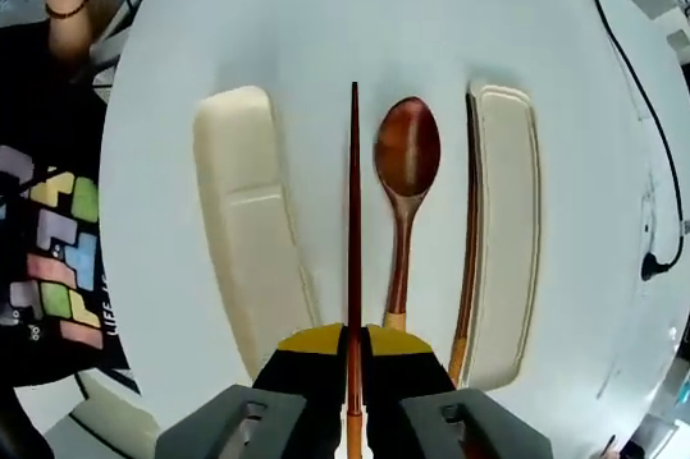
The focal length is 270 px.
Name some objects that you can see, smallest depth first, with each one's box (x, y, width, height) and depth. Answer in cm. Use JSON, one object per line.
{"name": "brown wooden spoon", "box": [374, 97, 66, 233], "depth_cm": 14.8}
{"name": "beige plastic case", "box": [193, 86, 126, 292], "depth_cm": 15.6}
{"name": "beige plastic case", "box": [463, 84, 77, 306], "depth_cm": 16.7}

